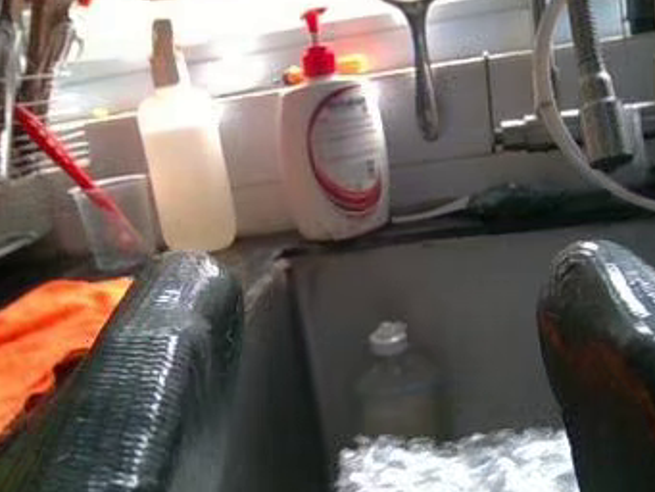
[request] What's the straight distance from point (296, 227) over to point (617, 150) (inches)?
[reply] 14.1 in.
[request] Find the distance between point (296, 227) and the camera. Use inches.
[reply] 27.9 in.
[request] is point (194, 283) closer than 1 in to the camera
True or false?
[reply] False.
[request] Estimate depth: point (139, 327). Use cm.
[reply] 7.7 cm.
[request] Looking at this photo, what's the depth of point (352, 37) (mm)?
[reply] 719 mm.
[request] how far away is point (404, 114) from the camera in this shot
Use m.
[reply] 0.677 m.
